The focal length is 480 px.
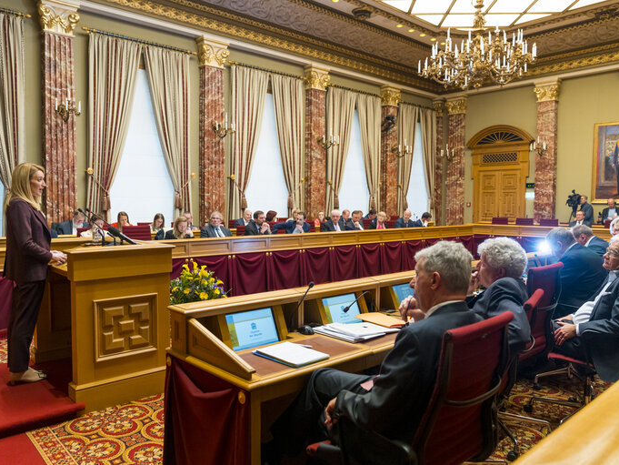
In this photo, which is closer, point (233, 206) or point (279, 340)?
point (279, 340)

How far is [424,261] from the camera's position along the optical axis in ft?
6.28

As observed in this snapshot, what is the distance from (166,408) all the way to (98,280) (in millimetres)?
1235

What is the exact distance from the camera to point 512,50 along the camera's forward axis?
842 cm

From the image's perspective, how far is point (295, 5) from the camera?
10114 millimetres

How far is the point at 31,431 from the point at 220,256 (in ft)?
12.2

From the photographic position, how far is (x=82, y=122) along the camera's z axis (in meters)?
8.42

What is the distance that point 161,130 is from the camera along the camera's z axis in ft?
30.6

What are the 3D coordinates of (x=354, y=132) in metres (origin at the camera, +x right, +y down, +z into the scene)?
(1.18, -2.66, 12.88)

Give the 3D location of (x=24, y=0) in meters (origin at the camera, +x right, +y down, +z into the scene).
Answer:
(-4.58, -3.72, 7.67)

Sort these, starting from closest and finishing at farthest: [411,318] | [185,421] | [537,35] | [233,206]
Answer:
[185,421], [411,318], [233,206], [537,35]

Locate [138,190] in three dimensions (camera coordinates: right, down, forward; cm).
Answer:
(-328, -80, 923)

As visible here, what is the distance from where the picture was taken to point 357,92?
42.0 ft

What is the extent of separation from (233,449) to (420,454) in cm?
81

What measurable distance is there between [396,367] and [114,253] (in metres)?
2.36

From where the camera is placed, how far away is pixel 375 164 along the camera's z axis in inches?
522

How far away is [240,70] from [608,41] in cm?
912

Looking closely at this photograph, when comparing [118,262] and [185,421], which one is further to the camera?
[118,262]

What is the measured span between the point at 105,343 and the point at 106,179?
19.8 ft

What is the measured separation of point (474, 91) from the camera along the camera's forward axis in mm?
14781

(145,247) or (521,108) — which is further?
(521,108)

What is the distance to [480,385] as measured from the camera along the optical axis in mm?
1772

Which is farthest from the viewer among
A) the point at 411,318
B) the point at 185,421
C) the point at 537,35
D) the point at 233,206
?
the point at 537,35
